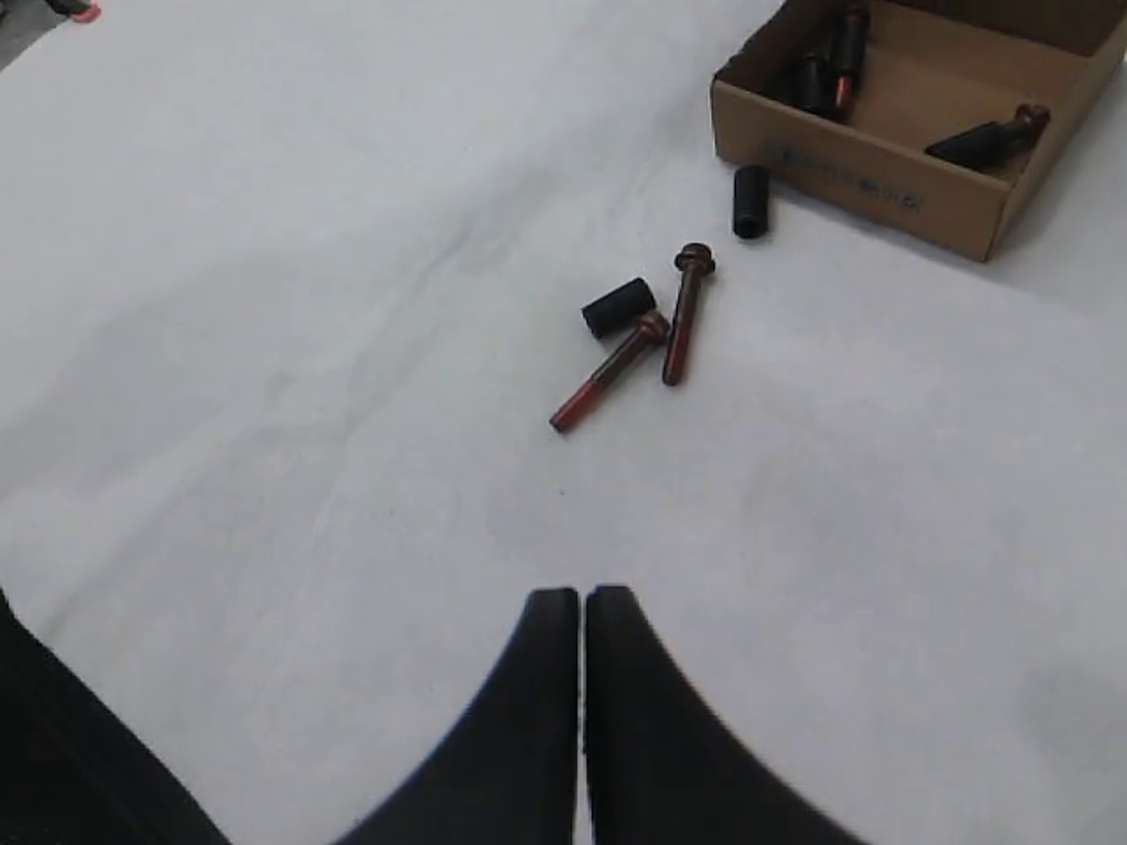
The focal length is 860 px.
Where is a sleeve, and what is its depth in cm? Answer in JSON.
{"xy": [618, 307], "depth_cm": 41.6}
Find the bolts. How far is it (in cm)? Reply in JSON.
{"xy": [606, 374], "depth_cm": 40.6}
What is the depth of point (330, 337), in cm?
46.1
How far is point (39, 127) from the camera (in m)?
0.60
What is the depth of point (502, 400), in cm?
42.2
